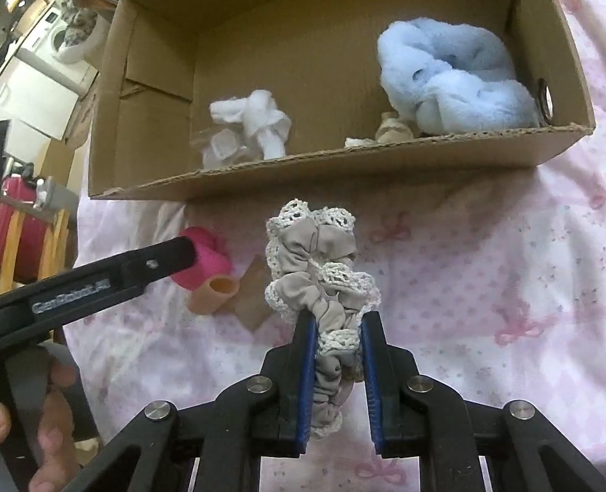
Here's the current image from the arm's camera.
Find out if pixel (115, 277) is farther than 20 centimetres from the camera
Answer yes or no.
no
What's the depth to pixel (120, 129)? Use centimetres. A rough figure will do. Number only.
22
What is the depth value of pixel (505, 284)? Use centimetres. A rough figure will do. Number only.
14
